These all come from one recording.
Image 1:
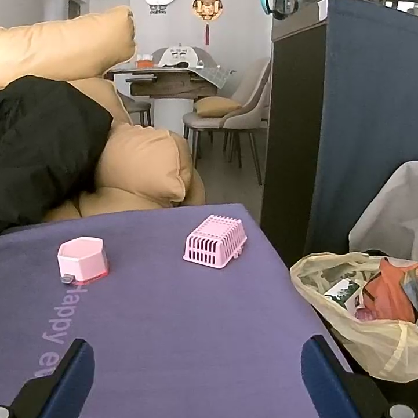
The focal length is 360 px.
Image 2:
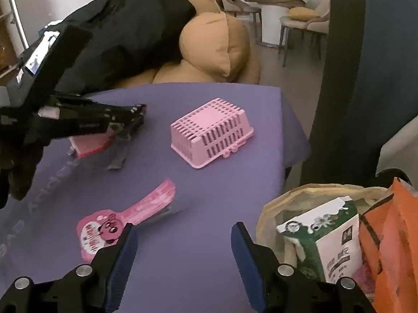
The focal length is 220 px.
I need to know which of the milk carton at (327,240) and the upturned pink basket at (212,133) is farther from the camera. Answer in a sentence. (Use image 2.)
As for the milk carton at (327,240) and the upturned pink basket at (212,133), the farther away is the upturned pink basket.

